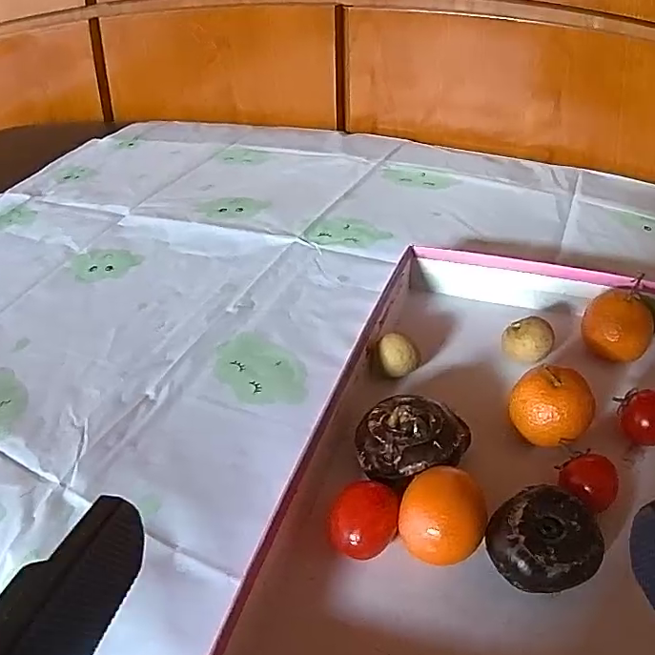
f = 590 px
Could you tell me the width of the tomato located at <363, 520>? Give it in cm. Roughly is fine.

Maybe 3 cm.

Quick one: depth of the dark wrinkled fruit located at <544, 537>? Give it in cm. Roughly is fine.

20 cm from the camera.

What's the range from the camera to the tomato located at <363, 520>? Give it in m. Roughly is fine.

Maybe 0.21 m.

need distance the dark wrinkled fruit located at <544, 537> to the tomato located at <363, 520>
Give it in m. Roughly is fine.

Close to 0.07 m.

